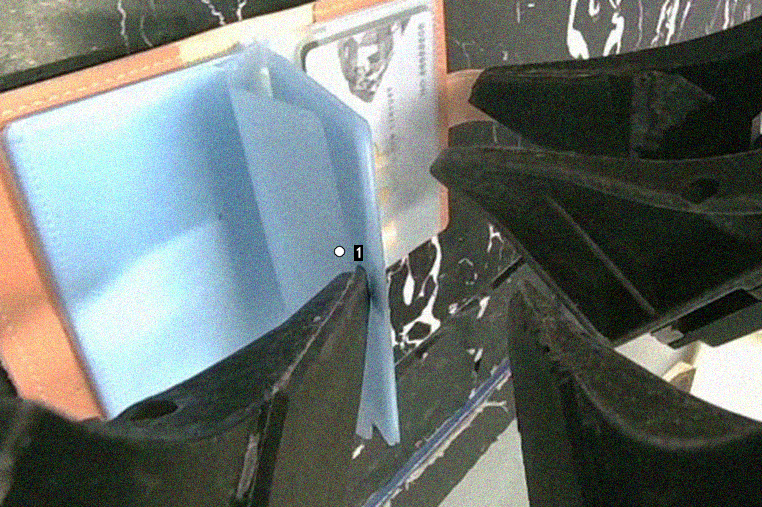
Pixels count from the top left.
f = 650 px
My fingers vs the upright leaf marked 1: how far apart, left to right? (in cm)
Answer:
2.2 left
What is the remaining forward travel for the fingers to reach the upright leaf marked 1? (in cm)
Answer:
0.8
